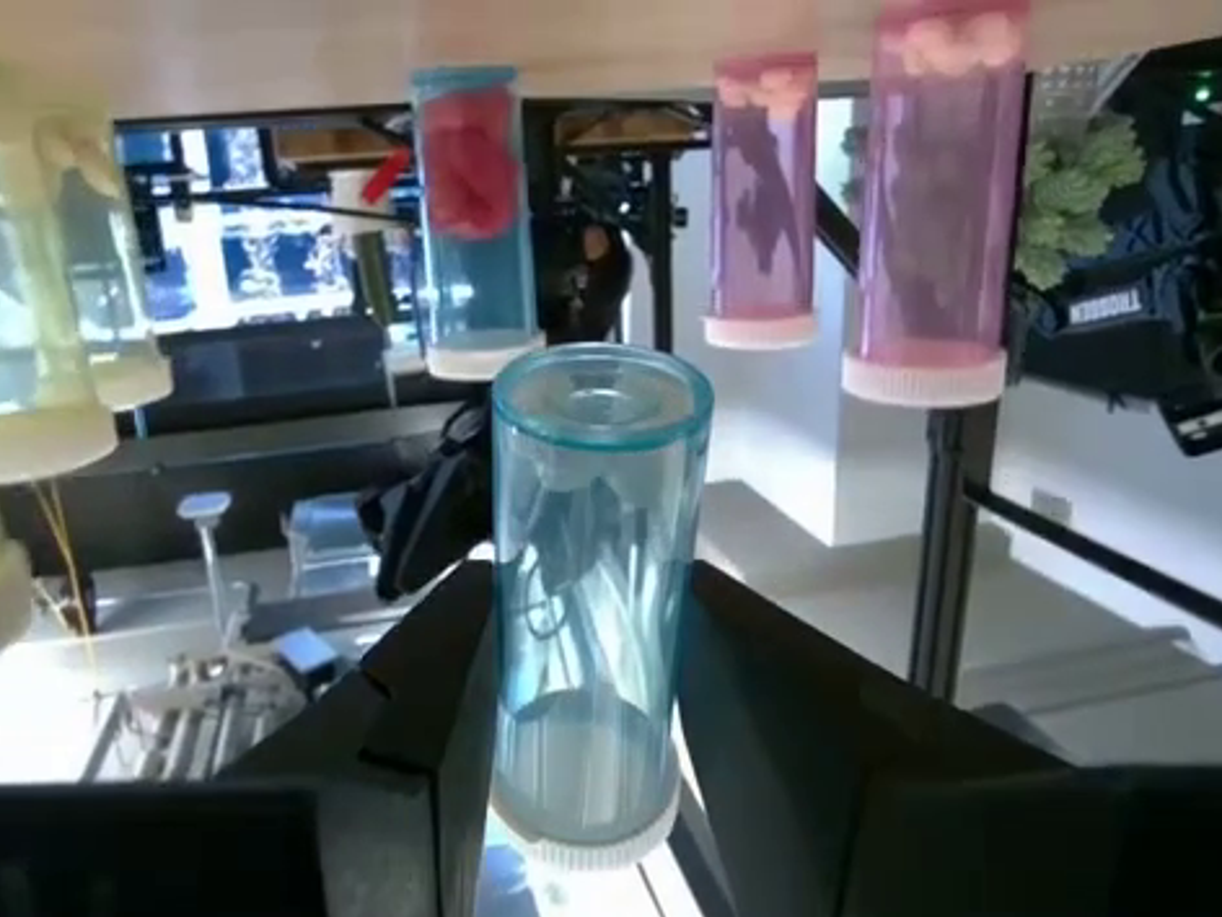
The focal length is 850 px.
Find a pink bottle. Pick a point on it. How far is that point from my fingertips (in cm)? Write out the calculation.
Where the fingertips would meet: pixel (606, 607), depth ≈ 10.9 cm
Pink bottle: pixel (946, 138), depth ≈ 13.8 cm
Ahead = object depth − fingertip depth = 13.8 − 10.9 = 2.9 cm
Right of the fingertips ≈ 5.9 cm
Down from the fingertips ≈ -7.2 cm
Straight-line distance = √(ahead² + right² + down²) = √(2.9² + 5.9² + (-7.2)²) = 9.7 cm
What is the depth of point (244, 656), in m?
3.593
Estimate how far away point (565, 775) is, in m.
0.104
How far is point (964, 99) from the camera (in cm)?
13.7
